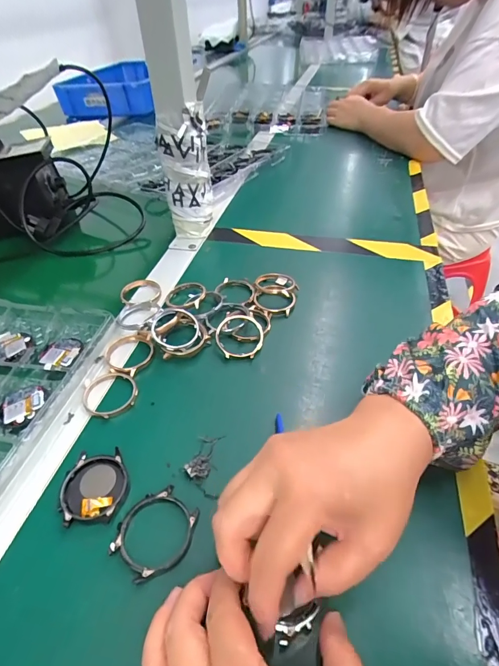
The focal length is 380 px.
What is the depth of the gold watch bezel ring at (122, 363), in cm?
36.0
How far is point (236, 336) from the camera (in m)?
0.36
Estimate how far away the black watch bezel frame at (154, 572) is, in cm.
24.4
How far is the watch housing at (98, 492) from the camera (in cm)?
26.5
